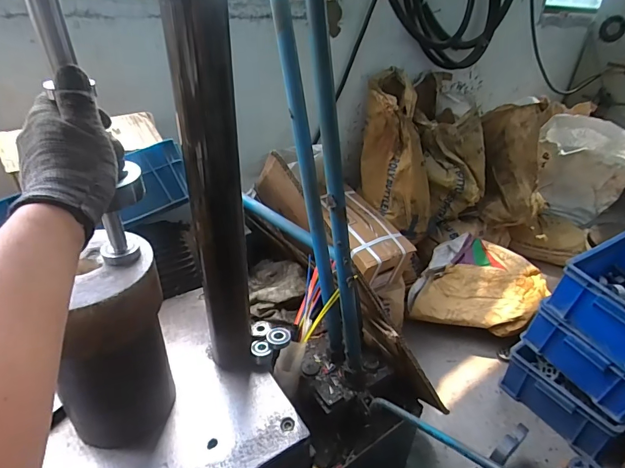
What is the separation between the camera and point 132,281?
1.435 feet

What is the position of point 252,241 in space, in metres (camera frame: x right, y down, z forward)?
(-0.154, 0.020, 1.032)

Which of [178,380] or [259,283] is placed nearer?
[178,380]

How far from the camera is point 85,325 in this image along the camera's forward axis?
1.350 ft

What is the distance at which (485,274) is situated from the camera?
1.339m

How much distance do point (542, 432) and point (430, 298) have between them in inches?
19.55

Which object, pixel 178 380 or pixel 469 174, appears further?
pixel 469 174

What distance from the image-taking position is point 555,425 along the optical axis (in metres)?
1.025

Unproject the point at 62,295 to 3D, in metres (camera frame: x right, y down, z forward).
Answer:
(-0.172, 0.042, 0.282)

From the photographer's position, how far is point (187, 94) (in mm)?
416

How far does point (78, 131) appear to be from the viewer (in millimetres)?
333

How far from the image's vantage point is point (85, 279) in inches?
17.15

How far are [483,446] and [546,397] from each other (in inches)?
8.57

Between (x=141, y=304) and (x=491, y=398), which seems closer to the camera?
(x=141, y=304)

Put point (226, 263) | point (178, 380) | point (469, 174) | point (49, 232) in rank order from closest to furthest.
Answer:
point (49, 232) < point (226, 263) < point (178, 380) < point (469, 174)

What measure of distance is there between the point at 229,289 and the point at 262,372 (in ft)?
0.543

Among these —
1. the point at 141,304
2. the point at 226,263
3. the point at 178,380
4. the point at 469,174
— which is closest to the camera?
the point at 141,304

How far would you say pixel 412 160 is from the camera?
131.1cm

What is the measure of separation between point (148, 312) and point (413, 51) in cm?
128.5

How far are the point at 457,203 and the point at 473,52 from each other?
0.620 metres

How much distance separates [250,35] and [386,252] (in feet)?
2.290

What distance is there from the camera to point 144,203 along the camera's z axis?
2.469 feet

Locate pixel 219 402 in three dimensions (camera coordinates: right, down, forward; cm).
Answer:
(-14.0, 25.6, 60.2)
